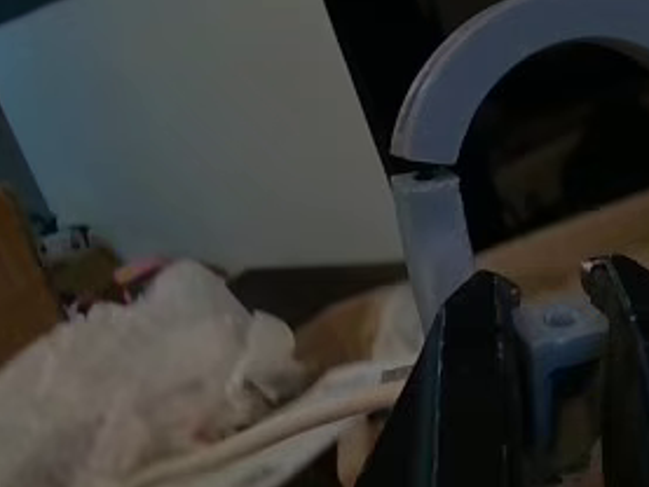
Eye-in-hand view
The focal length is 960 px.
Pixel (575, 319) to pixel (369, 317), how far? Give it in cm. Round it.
51

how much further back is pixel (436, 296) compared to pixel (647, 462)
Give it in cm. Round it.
4

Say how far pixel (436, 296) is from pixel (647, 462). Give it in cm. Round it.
4

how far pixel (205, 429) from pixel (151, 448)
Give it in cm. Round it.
3

